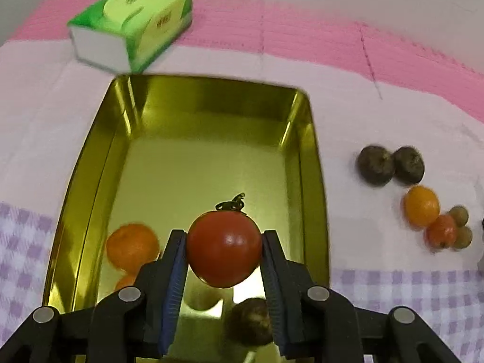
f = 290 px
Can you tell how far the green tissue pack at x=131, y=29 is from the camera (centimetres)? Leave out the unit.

26.5

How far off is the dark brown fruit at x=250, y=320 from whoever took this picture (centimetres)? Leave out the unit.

17.2

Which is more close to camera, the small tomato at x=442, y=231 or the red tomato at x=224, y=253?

red tomato

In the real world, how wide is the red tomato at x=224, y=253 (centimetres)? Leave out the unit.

3.0

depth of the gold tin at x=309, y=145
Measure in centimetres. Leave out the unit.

23.0

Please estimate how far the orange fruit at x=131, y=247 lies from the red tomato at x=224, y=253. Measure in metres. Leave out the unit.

0.103

